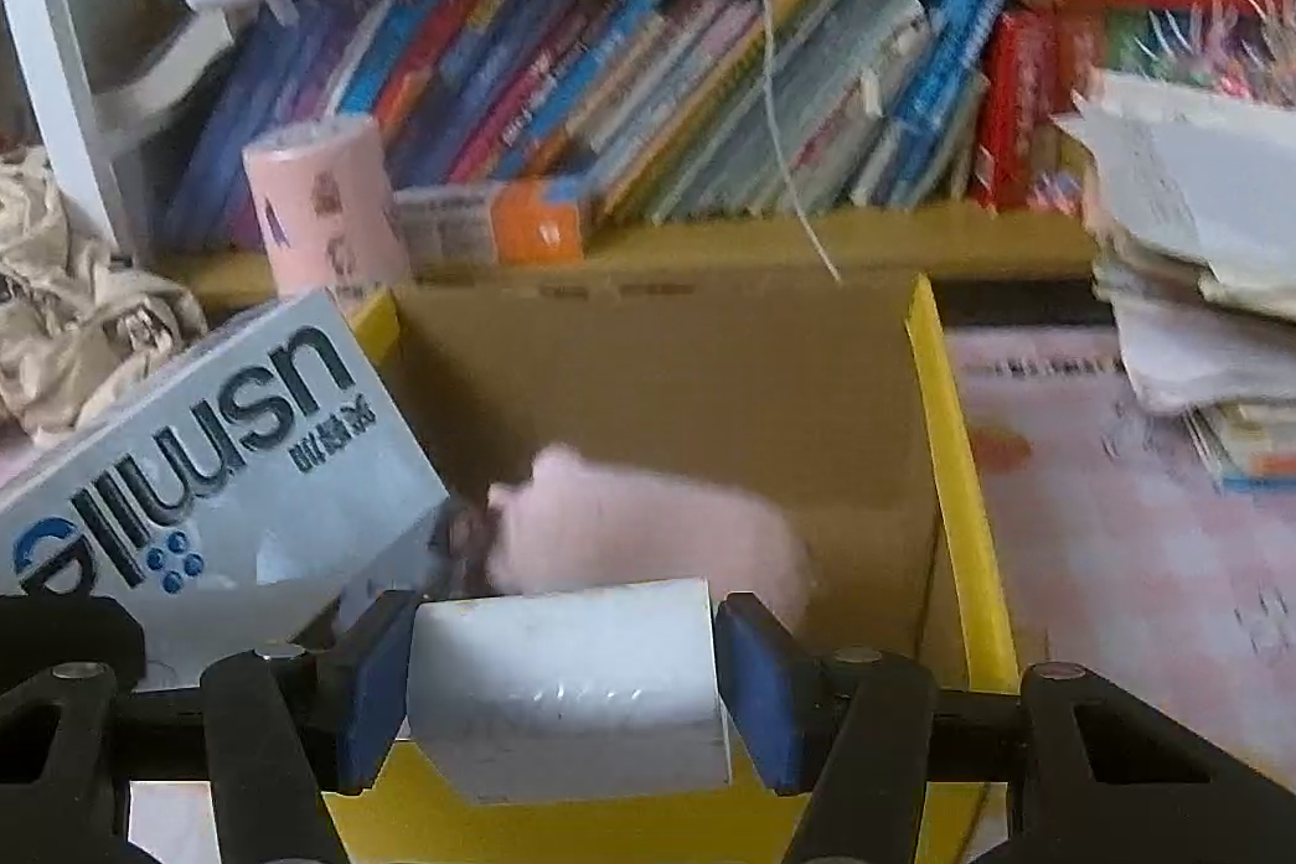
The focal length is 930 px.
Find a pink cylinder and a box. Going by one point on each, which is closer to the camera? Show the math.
Pink cylinder: pixel (321, 191), depth ≈ 49.8 cm
Box: pixel (790, 387), depth ≈ 39.5 cm
Depths: 39.5 < 49.8
Answer: box
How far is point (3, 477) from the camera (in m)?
0.553
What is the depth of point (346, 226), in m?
0.512
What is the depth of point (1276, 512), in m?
0.360
